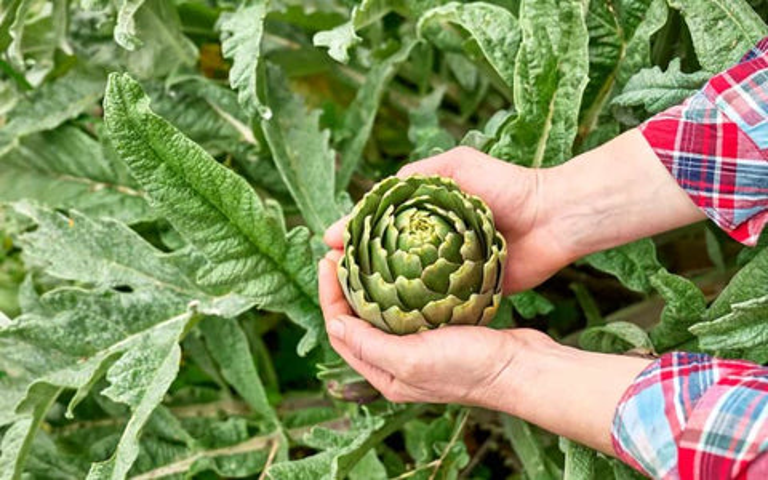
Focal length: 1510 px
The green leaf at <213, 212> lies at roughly 40.3 in from the camera.
